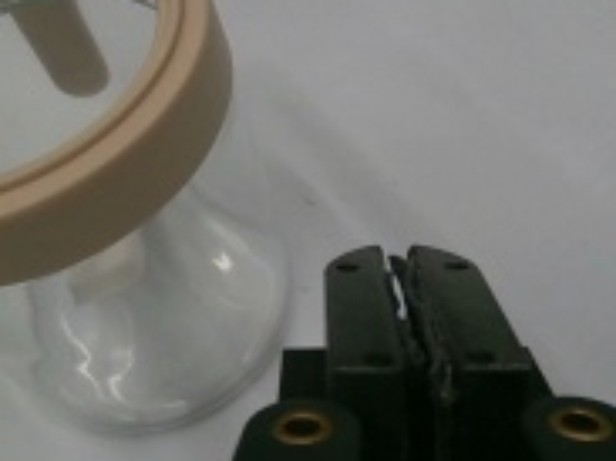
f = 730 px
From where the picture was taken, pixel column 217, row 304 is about 203 millimeters away.
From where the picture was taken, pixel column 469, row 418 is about 72 millimeters away.
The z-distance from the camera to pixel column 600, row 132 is 218 millimeters.
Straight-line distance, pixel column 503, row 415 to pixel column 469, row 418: 3 millimeters.
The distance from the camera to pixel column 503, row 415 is 71 millimeters.
